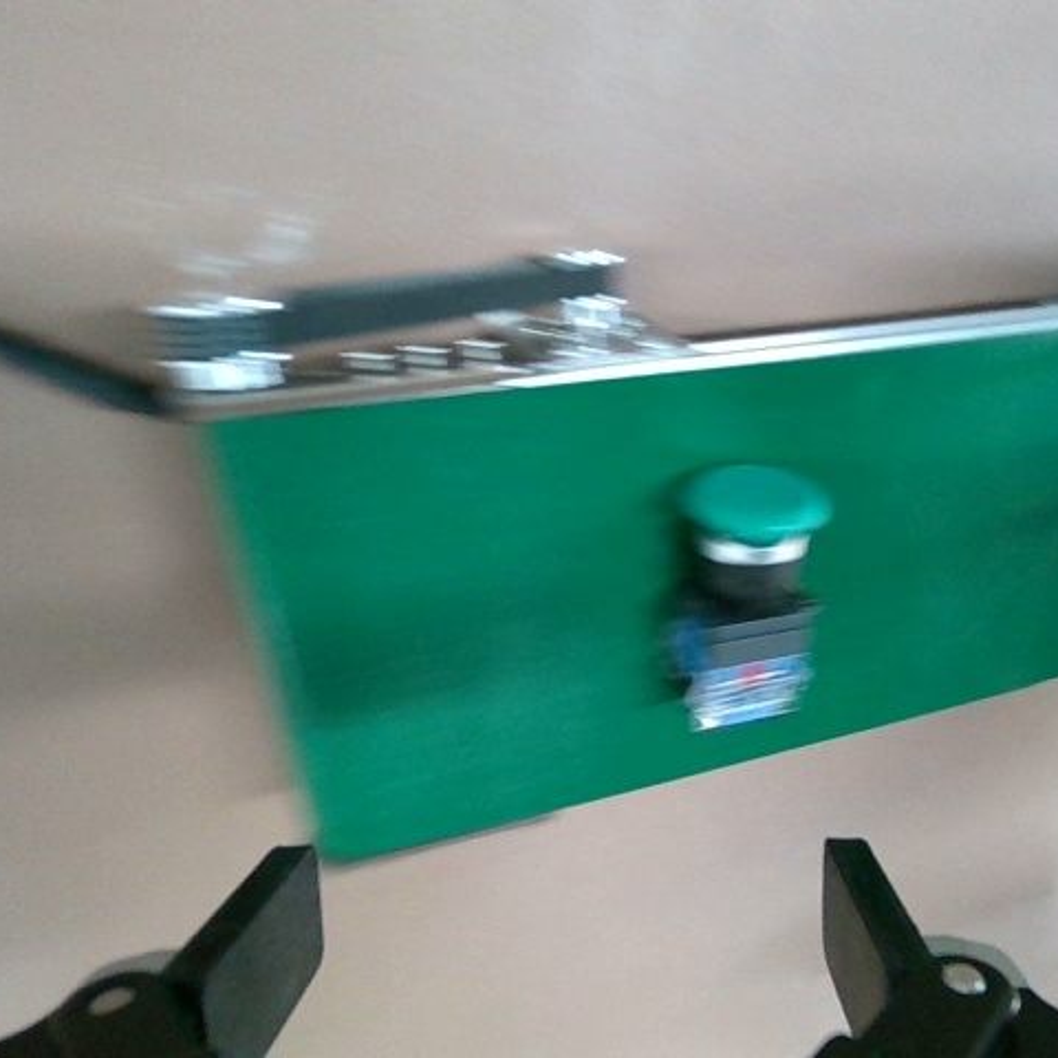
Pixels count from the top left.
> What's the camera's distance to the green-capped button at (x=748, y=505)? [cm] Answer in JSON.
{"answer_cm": 25.0}
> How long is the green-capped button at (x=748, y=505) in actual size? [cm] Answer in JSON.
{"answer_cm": 4.5}
